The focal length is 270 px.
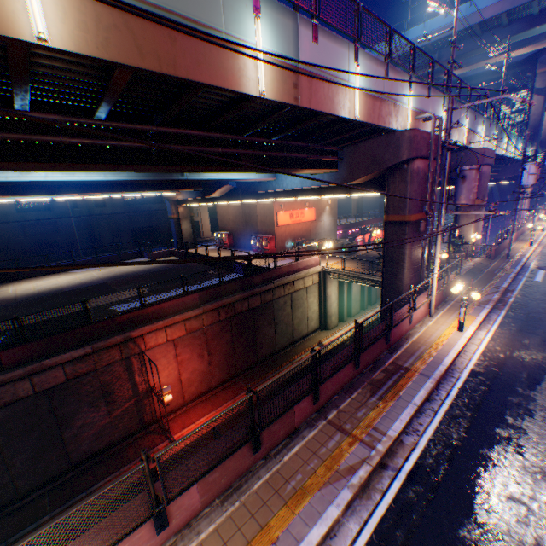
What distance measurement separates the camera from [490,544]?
17.2ft

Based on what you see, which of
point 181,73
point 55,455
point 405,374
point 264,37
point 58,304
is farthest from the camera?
point 58,304

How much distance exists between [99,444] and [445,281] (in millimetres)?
21215

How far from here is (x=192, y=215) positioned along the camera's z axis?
38750 millimetres

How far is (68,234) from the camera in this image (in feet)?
126

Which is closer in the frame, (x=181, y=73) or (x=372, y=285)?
(x=181, y=73)

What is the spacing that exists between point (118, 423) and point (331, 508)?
534 inches

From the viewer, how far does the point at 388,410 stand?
8.33 meters

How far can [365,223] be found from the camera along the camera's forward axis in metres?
52.8

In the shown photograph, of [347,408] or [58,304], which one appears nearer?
[347,408]

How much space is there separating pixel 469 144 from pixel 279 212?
1796 centimetres

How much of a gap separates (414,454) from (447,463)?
29.2 inches

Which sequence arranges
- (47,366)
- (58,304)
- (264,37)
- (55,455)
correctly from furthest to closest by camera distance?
(58,304), (55,455), (47,366), (264,37)

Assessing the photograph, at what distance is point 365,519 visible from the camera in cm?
579

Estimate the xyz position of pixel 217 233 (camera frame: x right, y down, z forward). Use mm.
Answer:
(-8047, -5713, 39312)

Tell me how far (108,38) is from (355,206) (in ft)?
220

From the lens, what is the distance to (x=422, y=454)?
712 cm

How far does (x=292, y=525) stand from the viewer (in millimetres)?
5586

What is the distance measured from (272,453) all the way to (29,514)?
512 inches

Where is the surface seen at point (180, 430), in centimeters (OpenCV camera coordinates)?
(-535, 910, 1579)

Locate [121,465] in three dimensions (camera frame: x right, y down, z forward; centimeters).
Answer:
(-770, 979, 1389)

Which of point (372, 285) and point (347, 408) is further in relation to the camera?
point (372, 285)

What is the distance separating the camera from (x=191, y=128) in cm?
1017
